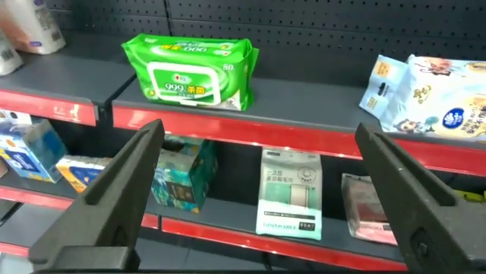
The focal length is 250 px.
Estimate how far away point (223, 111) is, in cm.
42.6
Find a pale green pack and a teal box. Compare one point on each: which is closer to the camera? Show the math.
Pale green pack: pixel (288, 189), depth ≈ 69.6 cm
Teal box: pixel (182, 175), depth ≈ 61.7 cm
Depths: 61.7 < 69.6
Answer: teal box
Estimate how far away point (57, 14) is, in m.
0.688
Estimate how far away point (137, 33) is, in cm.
67.8
